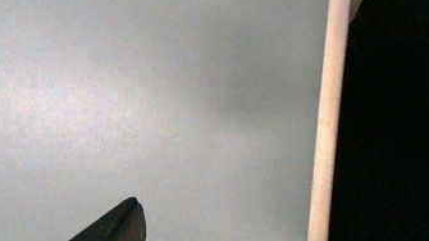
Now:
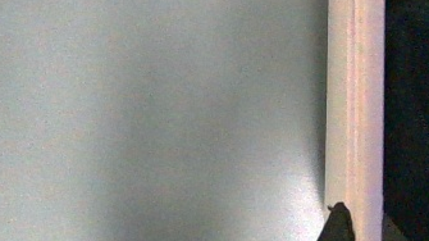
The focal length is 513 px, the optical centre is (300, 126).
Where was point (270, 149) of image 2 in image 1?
[260, 157]
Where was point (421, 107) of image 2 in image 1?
[404, 128]
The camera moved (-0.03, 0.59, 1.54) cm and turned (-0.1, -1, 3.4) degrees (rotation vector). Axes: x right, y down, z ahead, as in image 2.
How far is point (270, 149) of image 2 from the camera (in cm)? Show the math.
Same point in image 1: (260, 157)
Lens distortion: small
Corrected for the turn = (260, 157) rotated by (0.1, 1, -3.4) degrees = (271, 158)
Shift in y = 158 - 149 = 9 px, too small to triangulate
Estimated depth: about 29.3 cm
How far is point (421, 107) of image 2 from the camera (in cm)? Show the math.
Same point in image 1: (404, 128)
Lens distortion: small
Corrected for the turn = (404, 128) rotated by (0.1, 1, -3.4) degrees = (413, 121)
Shift in y = 121 - 107 = 14 px
Pixels from centre = 121 - 126 = -5 px
Depth = (focal length * move down - pixels from centre * move ahead) / shift = (513 * 0.59 - (-5) * 1.54) / 14 = (302.67 - (-7.7)) / 14 = 310.37 / 14 = 22.2 cm
